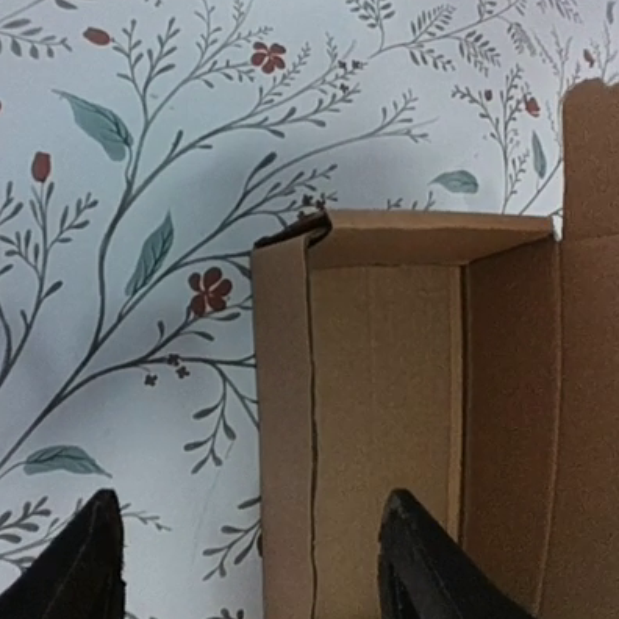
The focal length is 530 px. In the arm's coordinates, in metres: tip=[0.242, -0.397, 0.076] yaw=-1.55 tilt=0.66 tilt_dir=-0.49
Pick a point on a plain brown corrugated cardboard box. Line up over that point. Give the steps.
Plain brown corrugated cardboard box: at (557, 393)
Going straight down, the gripper lands at: (170, 437)
Error right in the image: about 0.118 m
Error up in the image: about 0.011 m
Image right, in the arm's axes = (cos(yaw), sin(yaw)) = (cos(-1.55), sin(-1.55)) = (0.021, -1.000)
Image up, in the arm's axes = (-sin(yaw), cos(yaw)) = (1.000, 0.021)
Move = error right * image right + error up * image up = 0.118 * (0.021, -1.000) + 0.011 * (1.000, 0.021) = (0.013, -0.118) m
Goal = tip + move = (0.242, -0.397) + (0.013, -0.118) = (0.255, -0.515) m
Length of the move = sqrt(0.013^2 + (-0.118)^2) = 0.119 m
Lined up before the move (within 0.02 m)? 0.119 >= 0.02, so no
